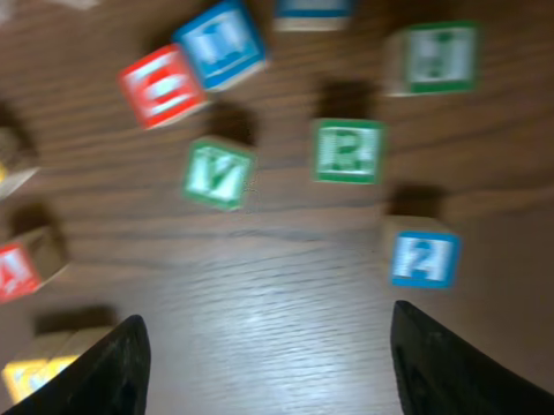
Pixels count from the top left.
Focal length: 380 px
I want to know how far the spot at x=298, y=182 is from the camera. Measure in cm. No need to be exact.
22
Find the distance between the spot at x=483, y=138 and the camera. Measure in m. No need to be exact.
0.21
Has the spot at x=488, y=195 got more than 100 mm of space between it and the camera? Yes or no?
Yes
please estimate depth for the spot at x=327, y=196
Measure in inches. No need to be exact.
9
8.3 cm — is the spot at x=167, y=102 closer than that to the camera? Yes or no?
No
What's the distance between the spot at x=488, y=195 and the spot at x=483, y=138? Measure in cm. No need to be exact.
3
